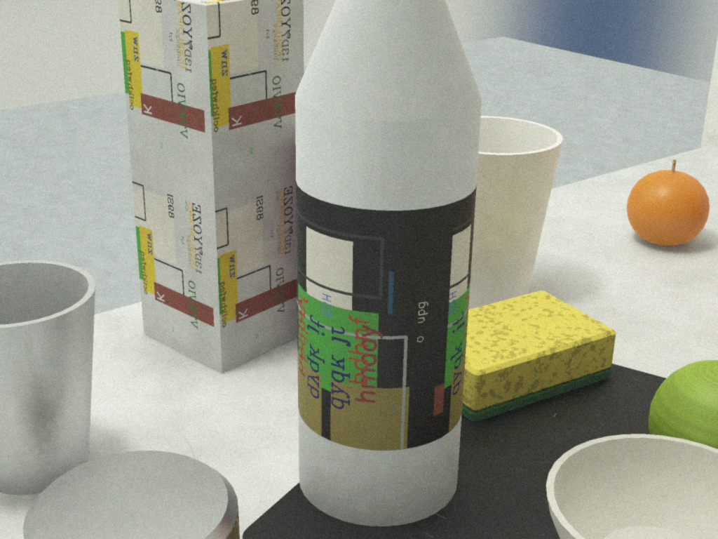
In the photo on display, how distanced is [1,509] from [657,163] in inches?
27.56

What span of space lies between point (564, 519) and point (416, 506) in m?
0.077

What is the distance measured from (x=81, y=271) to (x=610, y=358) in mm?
293

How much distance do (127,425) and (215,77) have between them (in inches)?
7.28

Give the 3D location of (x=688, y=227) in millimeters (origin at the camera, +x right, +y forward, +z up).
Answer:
(241, 742, 31)

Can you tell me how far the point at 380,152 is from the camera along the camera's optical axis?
0.385 m

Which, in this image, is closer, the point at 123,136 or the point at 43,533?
the point at 43,533

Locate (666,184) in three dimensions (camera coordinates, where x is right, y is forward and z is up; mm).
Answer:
(225, 743, 62)

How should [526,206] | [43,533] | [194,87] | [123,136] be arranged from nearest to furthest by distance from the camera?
[43,533] → [194,87] → [526,206] → [123,136]

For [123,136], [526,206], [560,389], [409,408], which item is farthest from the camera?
[123,136]

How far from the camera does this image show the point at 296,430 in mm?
526

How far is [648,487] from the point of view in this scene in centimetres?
45.7

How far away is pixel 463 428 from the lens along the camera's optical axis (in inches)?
20.84

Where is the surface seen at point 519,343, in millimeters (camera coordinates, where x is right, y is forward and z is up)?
(87, 552, -40)

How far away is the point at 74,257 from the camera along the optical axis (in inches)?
123.17

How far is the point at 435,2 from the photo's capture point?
388mm

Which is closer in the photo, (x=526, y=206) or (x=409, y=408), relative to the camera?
(x=409, y=408)

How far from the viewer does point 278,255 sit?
586 mm

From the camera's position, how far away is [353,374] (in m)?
0.426

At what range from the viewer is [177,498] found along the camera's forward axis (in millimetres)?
413

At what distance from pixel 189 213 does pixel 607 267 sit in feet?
1.061

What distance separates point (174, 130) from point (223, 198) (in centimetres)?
4.5

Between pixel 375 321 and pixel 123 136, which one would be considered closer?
pixel 375 321
